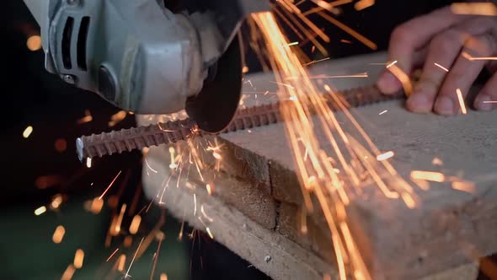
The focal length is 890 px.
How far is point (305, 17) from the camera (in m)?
0.83
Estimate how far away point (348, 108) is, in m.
0.65
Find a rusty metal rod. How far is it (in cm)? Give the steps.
Position in the image: (187, 126)
Opposite edges: (78, 149), (399, 94)
Size in pixels = √((399 - 78)² + (149 - 94)²) = 326 px
Actual size ≈ 23.0 cm
Distance = focal length × actual size / size in pixels = 890 × 23.0 / 326 = 62.8 cm
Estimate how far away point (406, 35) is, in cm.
68.2
